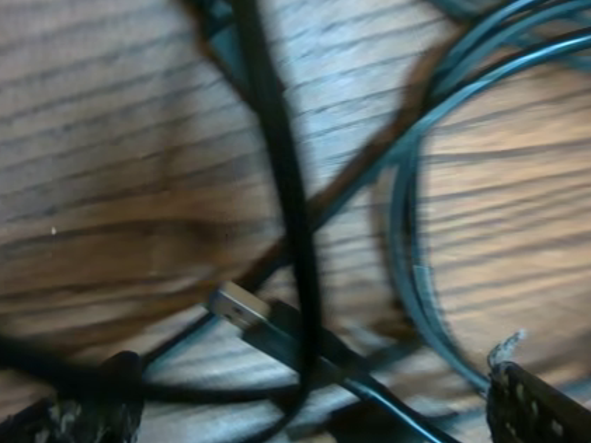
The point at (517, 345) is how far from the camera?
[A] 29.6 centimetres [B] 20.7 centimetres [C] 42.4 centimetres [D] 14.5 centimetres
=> [D]
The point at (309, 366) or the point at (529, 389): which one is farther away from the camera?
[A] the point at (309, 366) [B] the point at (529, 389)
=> [A]
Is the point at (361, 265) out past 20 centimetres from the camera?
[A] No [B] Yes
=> [A]
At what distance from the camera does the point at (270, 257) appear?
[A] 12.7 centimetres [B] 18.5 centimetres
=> [A]
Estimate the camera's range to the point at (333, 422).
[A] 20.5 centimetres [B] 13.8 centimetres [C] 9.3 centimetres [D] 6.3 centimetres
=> [B]
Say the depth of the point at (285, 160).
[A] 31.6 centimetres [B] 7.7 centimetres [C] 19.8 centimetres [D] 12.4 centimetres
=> [D]
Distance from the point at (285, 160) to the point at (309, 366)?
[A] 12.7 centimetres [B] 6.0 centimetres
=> [B]
